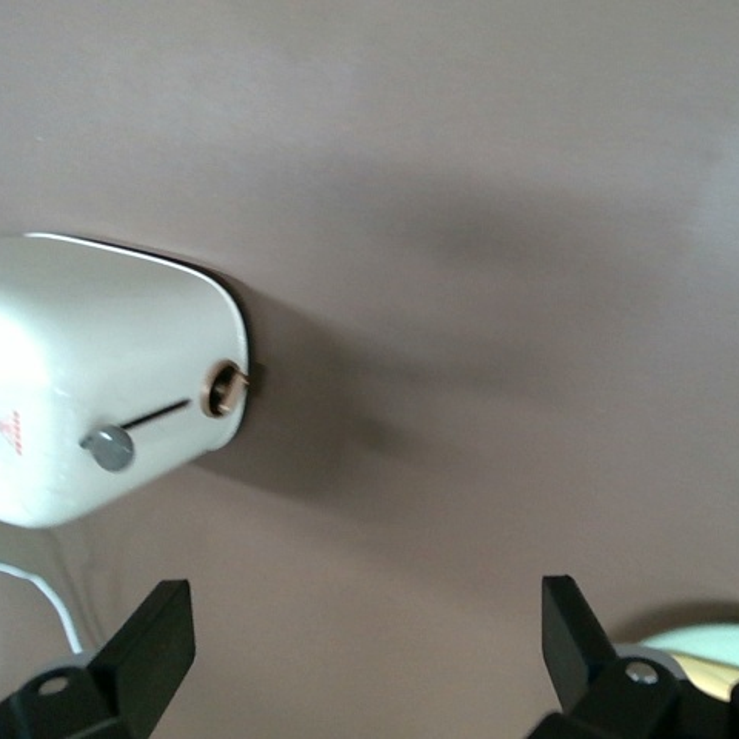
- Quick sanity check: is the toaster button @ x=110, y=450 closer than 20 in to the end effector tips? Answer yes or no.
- Yes
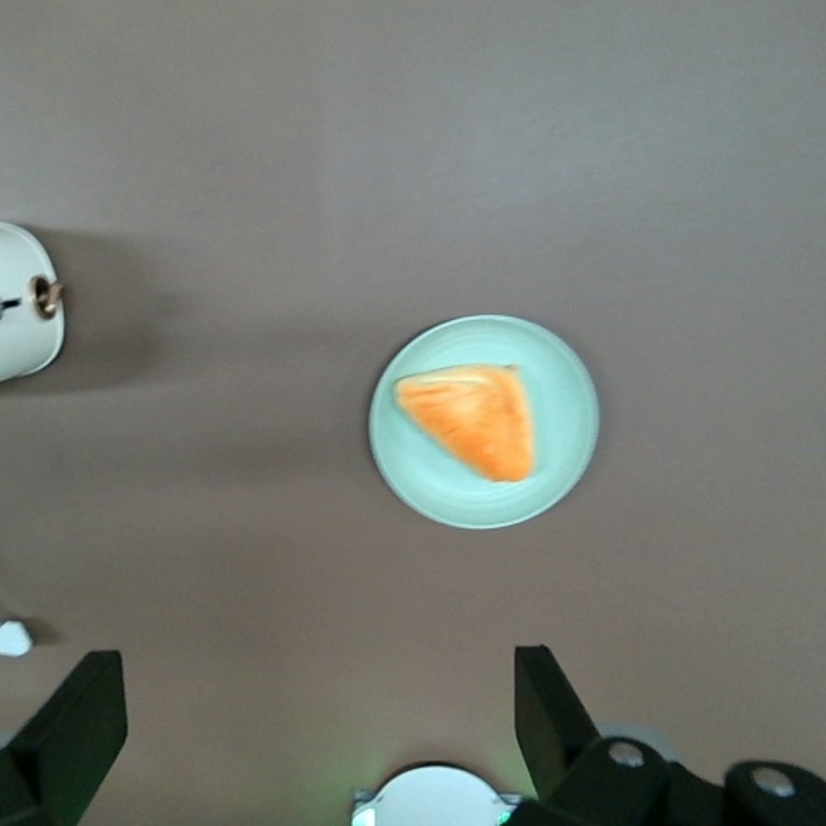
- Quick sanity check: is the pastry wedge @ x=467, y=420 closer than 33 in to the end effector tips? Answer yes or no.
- Yes
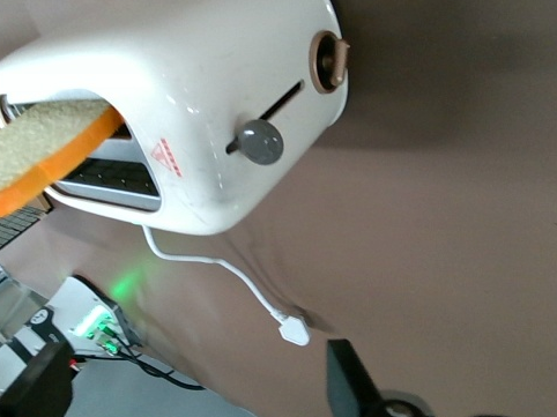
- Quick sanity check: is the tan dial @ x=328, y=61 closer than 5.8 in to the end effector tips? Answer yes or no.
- No
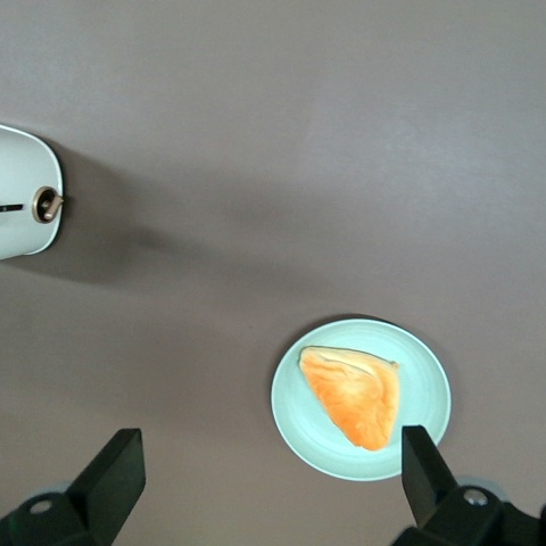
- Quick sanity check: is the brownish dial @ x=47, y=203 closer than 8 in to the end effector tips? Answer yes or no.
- No
